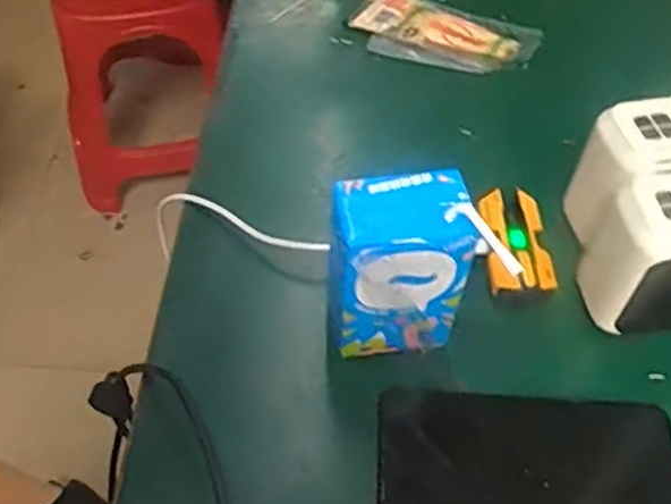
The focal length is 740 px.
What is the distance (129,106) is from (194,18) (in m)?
0.558

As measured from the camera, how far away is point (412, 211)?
0.357m

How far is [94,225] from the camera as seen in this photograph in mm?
1554

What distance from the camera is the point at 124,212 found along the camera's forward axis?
5.041 feet

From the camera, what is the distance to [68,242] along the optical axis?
5.037ft

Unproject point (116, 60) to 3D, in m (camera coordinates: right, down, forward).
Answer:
(-0.504, -0.438, 1.696)

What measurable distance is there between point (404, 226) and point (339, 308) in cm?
6.0

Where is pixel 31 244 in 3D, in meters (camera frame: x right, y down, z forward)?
(-0.630, -0.015, 1.513)

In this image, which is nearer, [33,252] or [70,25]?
[70,25]

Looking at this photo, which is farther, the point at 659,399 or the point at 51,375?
the point at 51,375

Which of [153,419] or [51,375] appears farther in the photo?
[51,375]

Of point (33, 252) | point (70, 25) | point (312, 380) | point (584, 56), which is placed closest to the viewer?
point (312, 380)

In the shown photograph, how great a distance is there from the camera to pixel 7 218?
1.515 m

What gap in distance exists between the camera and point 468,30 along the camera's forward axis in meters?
0.621

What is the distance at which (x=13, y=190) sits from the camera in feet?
5.027

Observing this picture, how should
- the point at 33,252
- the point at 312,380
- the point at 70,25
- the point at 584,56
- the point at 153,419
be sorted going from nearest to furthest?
1. the point at 153,419
2. the point at 312,380
3. the point at 584,56
4. the point at 70,25
5. the point at 33,252

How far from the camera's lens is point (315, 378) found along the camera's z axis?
42.7cm

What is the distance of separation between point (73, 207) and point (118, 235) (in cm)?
12.4

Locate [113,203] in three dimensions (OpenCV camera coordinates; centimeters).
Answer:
(-48.1, -10.4, 159.3)

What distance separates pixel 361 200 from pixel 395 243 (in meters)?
0.029

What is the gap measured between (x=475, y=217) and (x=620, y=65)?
42.6 cm

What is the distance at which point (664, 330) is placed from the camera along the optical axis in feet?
1.413
